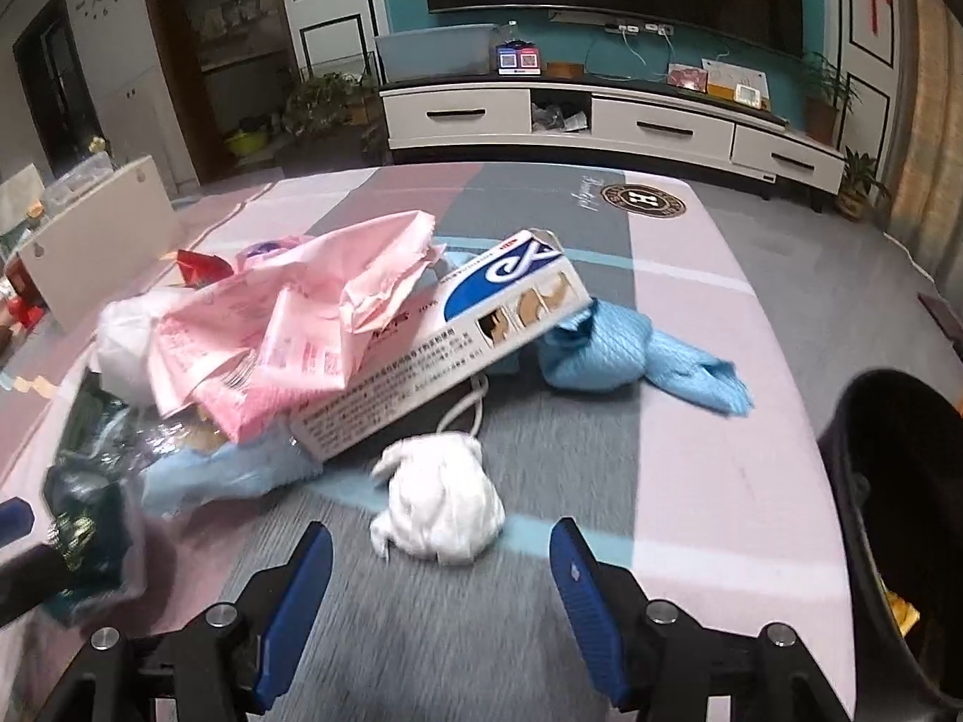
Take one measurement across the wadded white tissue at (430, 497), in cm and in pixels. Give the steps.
Real size ≈ 4.0 cm
Edge pixels: (388, 496), (501, 499)
Size in the image = sqrt((501 - 388)^2 + (499 - 496)^2) = 113 px
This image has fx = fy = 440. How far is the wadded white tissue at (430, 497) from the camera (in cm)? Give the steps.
Distance = focal length * real size / size in the image = 440 * 4.0 / 113 = 15.6 cm
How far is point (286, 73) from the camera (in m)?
2.61
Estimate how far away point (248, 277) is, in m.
0.15
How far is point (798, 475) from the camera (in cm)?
15.3
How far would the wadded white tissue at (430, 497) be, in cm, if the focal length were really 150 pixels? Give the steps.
Distance = focal length * real size / size in the image = 150 * 4.0 / 113 = 5.3 cm
